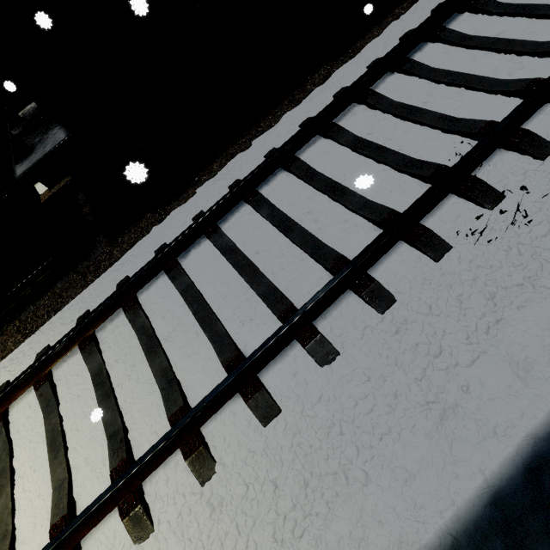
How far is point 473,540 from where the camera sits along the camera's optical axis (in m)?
1.88

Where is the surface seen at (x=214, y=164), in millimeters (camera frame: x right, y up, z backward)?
(-1097, 2000, -4980)

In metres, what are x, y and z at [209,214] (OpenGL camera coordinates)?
(-0.92, 0.85, -3.84)

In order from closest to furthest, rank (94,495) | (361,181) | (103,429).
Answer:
(361,181) < (94,495) < (103,429)

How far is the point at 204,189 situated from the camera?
4773mm

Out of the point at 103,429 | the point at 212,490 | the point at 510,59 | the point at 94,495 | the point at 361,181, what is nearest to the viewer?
the point at 361,181

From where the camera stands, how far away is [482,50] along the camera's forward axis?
384 centimetres

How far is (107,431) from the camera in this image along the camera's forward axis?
10.1ft

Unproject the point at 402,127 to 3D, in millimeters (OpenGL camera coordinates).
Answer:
(1725, 1992, -3717)

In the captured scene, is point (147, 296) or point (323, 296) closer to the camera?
point (323, 296)

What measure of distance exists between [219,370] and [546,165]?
3.96m

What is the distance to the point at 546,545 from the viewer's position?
1.77 meters

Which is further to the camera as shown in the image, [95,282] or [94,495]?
[95,282]

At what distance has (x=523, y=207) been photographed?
2.68m

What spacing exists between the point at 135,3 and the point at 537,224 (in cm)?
482

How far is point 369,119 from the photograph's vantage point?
3.98 metres

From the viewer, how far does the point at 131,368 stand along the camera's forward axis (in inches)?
134

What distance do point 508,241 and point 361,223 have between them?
1373mm

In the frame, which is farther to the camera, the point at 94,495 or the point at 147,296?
the point at 147,296

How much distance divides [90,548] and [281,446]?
6.79 feet

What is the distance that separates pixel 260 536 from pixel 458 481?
1617 millimetres

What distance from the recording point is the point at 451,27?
14.1 feet

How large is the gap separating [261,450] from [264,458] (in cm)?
6
